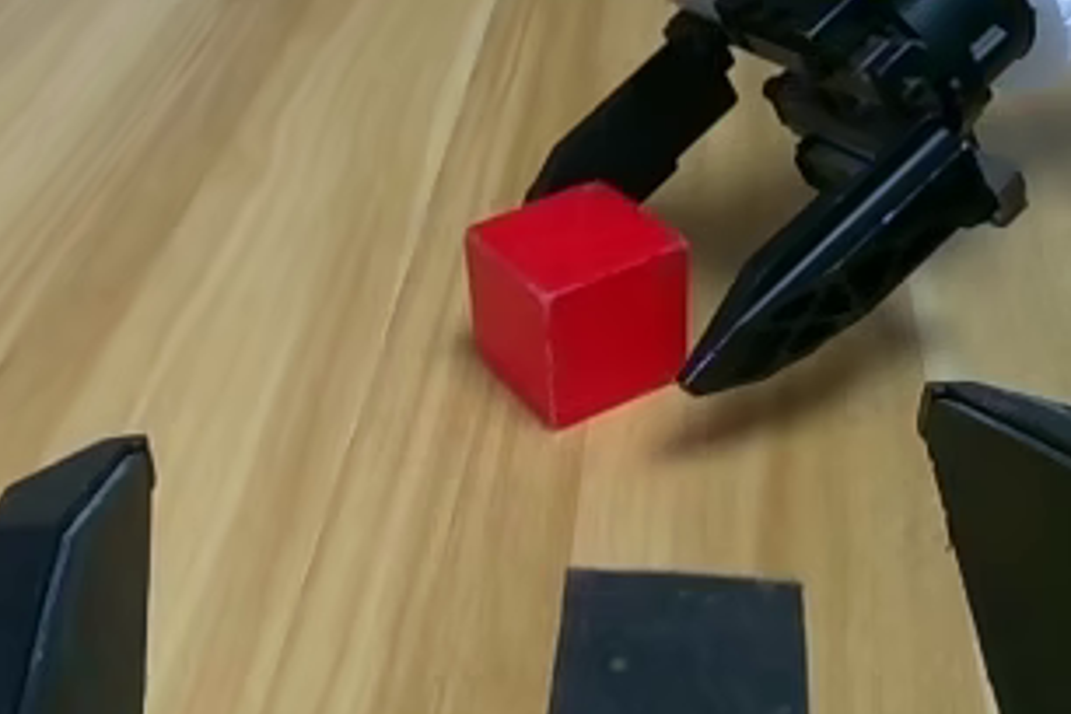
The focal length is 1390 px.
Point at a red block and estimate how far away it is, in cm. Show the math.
Pixel: (575, 274)
Opposite edges: (476, 341), (686, 264)
Span in pixels = √((686 - 476)² + (341 - 264)²) = 224 px
Actual span ≈ 5.6 cm
Depth = focal length · actual span / span in pixels = 1390 · 5.6 / 224 = 34.7 cm
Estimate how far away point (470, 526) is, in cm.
31.2
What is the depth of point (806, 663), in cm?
27.0
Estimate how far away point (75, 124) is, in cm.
50.5
